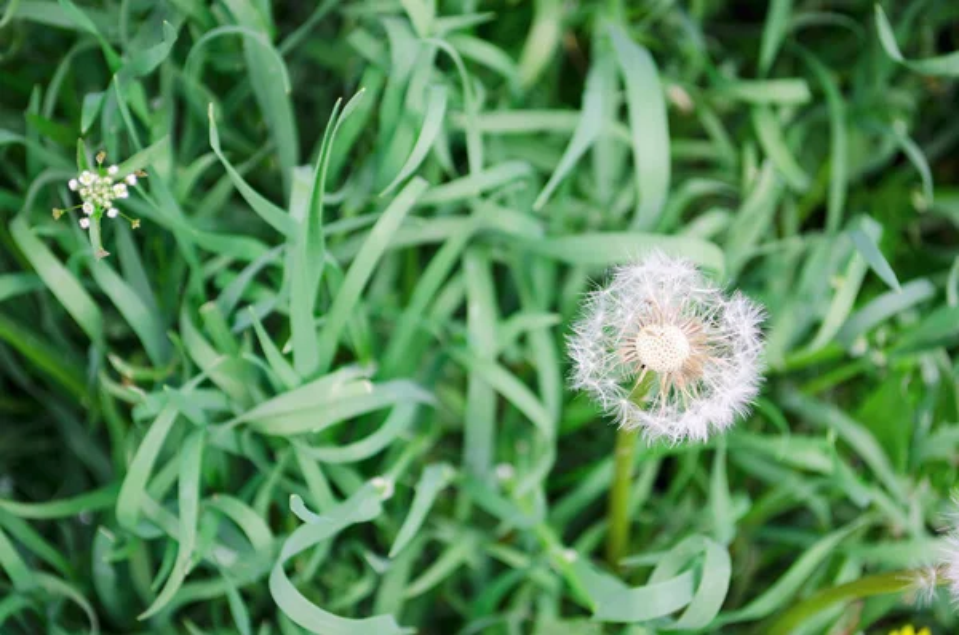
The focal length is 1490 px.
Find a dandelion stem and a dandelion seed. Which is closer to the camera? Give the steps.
Dandelion stem: at (622, 485), depth ≈ 38.6 cm
Dandelion seed: at (668, 351), depth ≈ 31.6 cm
Depths: 31.6 < 38.6
Closer: dandelion seed
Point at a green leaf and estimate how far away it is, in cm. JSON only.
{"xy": [644, 127], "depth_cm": 39.3}
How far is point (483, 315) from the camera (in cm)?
40.0
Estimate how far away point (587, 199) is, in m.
0.44
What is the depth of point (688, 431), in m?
0.33
